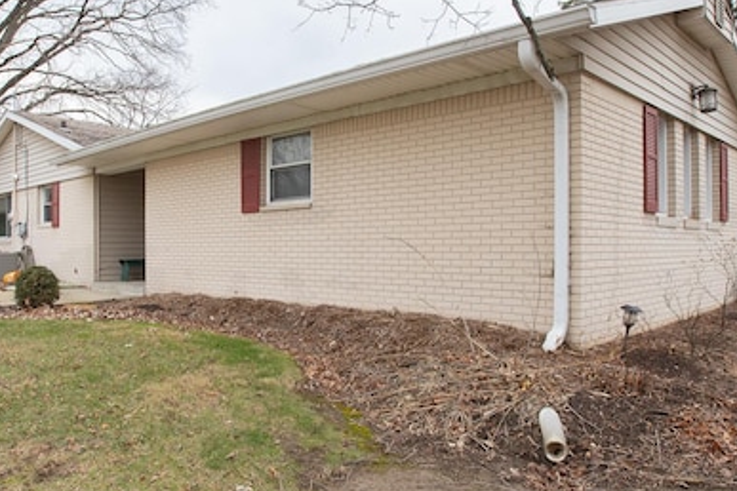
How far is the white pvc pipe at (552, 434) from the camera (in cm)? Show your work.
Edges: (547, 405), (557, 463)
True size: about 35.3 cm
Size in the image = sqrt((557 - 547)^2 + (463 - 405)^2) = 59 px
Focal length: about 590 px
Depth = focal length * true size / size in the image = 590 * 35.3 / 59 = 353.0 cm
